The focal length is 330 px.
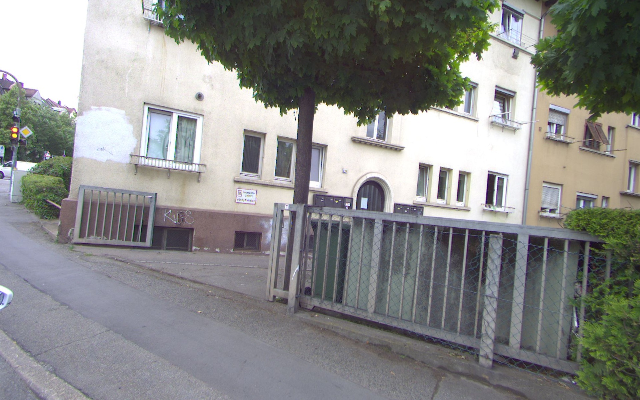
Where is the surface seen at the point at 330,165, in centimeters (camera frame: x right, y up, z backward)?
(25, 113, -895)

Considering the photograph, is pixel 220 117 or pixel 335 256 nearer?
pixel 335 256

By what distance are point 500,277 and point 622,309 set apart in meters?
0.78

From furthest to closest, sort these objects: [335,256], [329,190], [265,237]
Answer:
[329,190]
[265,237]
[335,256]

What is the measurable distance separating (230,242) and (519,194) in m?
10.6

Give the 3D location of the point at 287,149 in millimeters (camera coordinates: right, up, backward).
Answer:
(-936, 1596, -9192)

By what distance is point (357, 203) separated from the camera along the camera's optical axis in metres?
9.41

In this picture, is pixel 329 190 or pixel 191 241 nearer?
pixel 191 241

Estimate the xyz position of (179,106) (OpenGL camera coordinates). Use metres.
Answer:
(-3.16, 2.19, -7.31)

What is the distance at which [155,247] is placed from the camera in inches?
290

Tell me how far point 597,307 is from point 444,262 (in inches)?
46.1

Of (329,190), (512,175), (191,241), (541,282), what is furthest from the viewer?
(512,175)

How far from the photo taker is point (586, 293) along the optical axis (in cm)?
273

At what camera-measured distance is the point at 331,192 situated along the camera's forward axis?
8.96 metres

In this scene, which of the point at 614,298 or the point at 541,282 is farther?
the point at 541,282

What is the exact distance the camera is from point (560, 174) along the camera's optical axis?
517 inches

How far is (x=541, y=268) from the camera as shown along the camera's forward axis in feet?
9.39

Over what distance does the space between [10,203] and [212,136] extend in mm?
8361

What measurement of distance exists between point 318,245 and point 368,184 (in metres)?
6.06

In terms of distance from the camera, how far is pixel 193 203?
750cm

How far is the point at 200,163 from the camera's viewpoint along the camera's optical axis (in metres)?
7.55

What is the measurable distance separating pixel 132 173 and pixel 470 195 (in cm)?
1004

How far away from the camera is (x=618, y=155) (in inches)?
571
